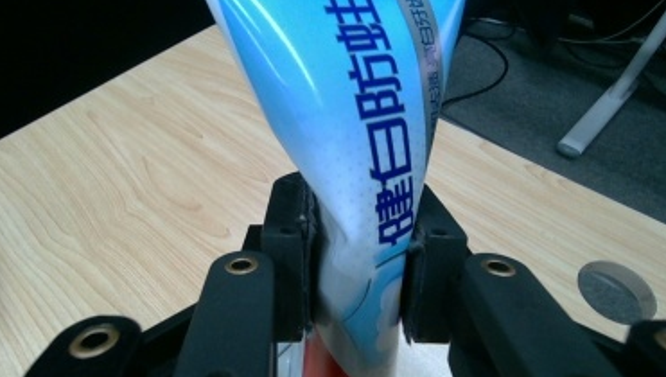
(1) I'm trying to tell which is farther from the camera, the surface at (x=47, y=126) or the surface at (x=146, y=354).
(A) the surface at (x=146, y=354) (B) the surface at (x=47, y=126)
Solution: (B)
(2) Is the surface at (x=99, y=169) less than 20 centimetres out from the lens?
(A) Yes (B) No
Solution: (B)
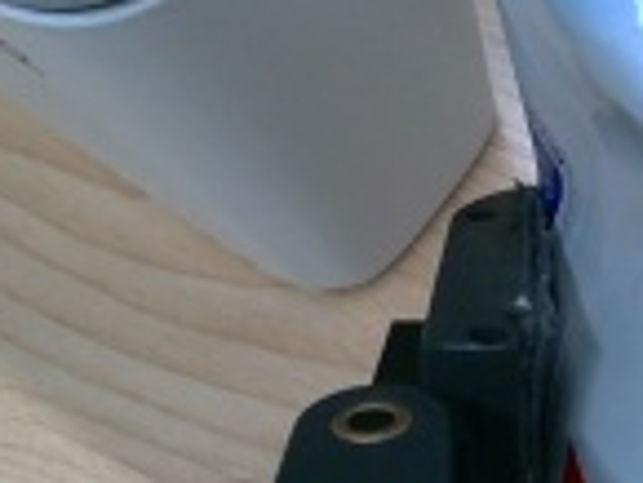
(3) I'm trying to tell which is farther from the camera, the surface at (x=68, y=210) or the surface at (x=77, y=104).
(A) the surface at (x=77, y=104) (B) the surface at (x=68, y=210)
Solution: (B)
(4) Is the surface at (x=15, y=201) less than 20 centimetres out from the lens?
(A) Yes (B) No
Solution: (B)
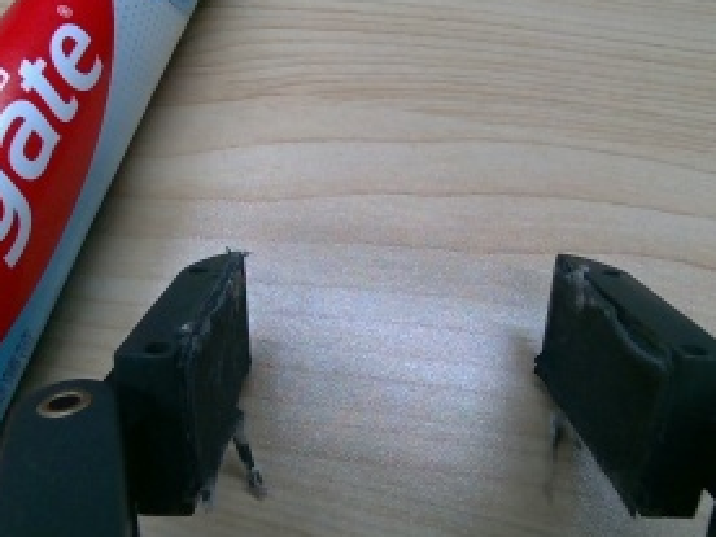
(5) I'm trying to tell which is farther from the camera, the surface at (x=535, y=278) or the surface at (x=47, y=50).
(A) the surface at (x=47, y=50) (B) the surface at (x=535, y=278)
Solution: (B)
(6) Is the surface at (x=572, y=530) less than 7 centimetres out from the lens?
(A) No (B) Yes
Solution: (A)
